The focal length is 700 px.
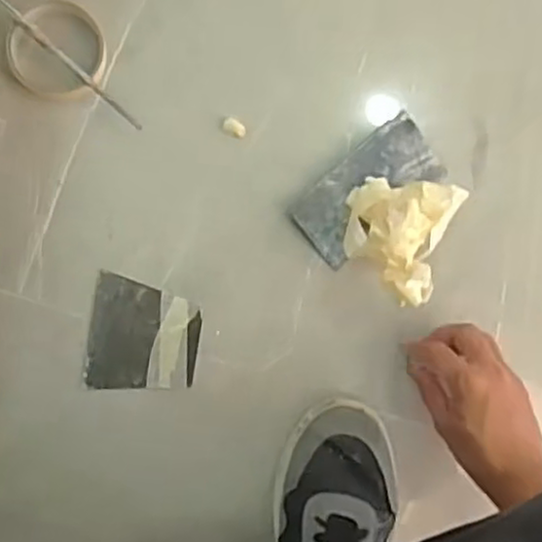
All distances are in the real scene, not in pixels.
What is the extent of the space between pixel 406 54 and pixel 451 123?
76mm

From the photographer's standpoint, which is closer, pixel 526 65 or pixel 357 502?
pixel 357 502

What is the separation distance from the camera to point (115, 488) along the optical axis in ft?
2.035

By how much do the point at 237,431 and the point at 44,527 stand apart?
191mm

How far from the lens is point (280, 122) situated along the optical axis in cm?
63.9

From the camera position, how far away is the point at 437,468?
666 mm

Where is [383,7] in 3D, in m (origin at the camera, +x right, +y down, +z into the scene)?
(0.101, -0.245, 0.660)

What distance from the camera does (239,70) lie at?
2.089 feet

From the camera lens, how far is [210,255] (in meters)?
0.633

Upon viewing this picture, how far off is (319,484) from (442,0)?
17.87 inches

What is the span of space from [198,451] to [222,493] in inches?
1.75

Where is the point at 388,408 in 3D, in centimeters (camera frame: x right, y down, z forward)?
(10.6, 12.7, 67.2)

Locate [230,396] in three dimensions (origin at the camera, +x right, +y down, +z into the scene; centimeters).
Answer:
(-4.0, 11.4, 64.3)

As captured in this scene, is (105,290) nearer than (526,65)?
Yes

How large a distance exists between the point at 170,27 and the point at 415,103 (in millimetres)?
236

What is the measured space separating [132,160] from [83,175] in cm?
4.7

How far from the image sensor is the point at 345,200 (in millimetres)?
640

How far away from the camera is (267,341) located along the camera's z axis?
2.132 feet

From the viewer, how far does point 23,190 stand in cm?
60.4

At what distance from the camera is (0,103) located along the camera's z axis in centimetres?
59.4
